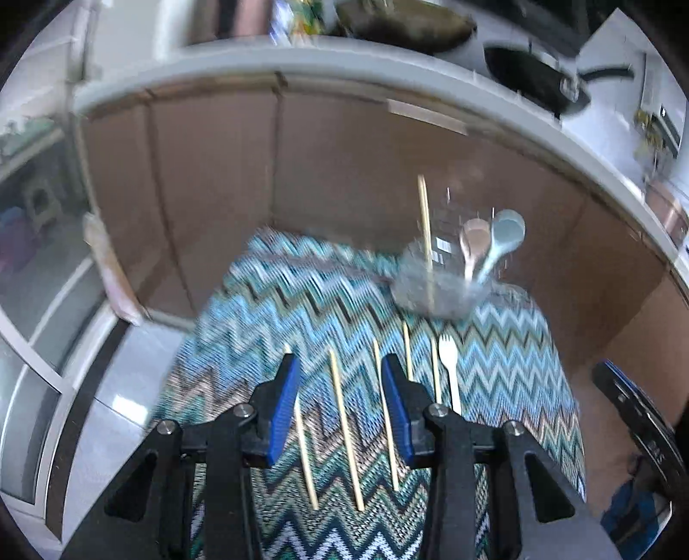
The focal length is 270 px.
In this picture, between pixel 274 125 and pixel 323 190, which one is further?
pixel 323 190

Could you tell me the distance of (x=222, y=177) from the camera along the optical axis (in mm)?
399

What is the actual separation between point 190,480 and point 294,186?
419 mm

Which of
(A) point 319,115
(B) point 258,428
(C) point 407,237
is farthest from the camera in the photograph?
(C) point 407,237

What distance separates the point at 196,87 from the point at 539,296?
0.809m

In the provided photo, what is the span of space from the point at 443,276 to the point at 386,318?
10.3 centimetres

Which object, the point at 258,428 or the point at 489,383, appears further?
the point at 489,383

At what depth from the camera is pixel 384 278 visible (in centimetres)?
43.2

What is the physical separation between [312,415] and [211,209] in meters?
0.409

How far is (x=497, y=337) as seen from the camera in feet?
1.251

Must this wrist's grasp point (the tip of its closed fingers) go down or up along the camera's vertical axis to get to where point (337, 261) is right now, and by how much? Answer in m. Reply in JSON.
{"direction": "up", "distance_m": 0.082}

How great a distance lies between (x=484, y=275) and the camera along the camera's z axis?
337 millimetres

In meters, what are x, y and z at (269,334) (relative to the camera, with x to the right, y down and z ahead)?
(-0.091, 0.057, 0.323)

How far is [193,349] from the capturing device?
284 mm

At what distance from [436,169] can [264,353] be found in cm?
35.5

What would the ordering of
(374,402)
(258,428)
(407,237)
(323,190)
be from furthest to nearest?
1. (407,237)
2. (323,190)
3. (374,402)
4. (258,428)

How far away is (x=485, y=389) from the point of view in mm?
312

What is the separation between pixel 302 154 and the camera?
362mm

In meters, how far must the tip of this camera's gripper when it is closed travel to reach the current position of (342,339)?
0.210

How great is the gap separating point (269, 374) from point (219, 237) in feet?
1.106

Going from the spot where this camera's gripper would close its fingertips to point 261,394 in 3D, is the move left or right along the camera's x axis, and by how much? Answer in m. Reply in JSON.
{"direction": "left", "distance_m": 0.028}

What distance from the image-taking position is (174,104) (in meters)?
0.295

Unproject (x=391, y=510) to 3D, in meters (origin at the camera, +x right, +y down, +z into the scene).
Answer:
(0.051, 0.226, 0.198)

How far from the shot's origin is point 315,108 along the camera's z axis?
308mm

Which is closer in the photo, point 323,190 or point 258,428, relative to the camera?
point 258,428

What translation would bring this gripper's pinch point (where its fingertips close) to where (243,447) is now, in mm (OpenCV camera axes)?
(-28, 11, -67)

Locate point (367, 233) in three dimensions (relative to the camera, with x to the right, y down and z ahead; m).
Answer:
(0.046, -0.099, 0.454)
